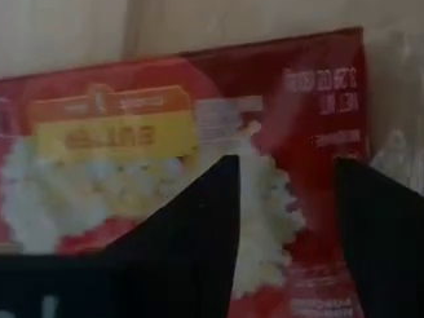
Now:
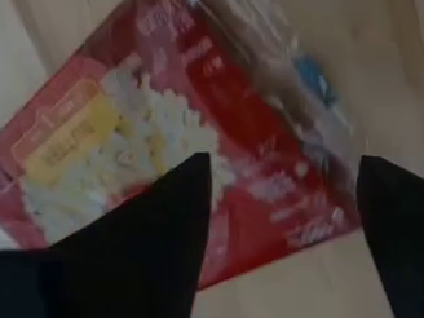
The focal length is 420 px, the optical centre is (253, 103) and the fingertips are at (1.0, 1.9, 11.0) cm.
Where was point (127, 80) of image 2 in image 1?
[231, 118]
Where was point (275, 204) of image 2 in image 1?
out of view
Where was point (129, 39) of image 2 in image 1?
[266, 82]
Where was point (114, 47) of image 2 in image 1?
[241, 78]
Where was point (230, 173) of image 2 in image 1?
[281, 275]
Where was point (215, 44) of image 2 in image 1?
[361, 141]
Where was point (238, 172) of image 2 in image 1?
[292, 278]
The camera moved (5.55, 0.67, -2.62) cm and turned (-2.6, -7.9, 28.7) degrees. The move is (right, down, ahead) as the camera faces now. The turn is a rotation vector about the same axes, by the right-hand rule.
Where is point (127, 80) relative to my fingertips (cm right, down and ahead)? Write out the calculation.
In image 1: (231, 118)
Lens distortion: small
Corrected for the turn = (231, 118) rotated by (2.6, 7.9, -28.7) degrees = (292, 94)
Parallax in x = 292 - 127 = 165 px
Pixels from centre = 292 - 253 = 39 px
Depth = (focal length × move right - pixels from centre × move ahead) / parallax = (420 × 5.55 - 39 × (-2.62)) / 165 = (2331 - (-102.18)) / 165 = 2433.18 / 165 = 14.7 cm
Right of the camera = (x - centre x) × depth / focal length = (127 - 253) × 14.7 / 420 = -4.4 cm
Down from the camera = (y - centre y) × depth / focal length = (80 - 103) × 14.7 / 420 = -0.8 cm
Offset = (right, down, depth) - fingertips = (-4.4, -0.8, 14.7) - (1.0, 1.9, 11.0) = (-5.4, -2.7, 3.7) cm
Between the fingers? no
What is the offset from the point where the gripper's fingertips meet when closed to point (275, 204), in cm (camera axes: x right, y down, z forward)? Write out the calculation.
In image 1: out of view, so can't triangulate
Estimated depth ≈ 15.2 cm
Right of the camera = (x - centre x) × depth / focal length = (275 - 253) × 15.2 / 420 = 0.8 cm
Down from the camera = (y - centre y) × depth / focal length = (204 - 103) × 15.2 / 420 = 3.7 cm
Offset = (right, down, depth) - fingertips = (0.8, 3.7, 15.2) - (1.0, 1.9, 11.0) = (-0.2, 1.8, 4.2) cm
Between the fingers? no
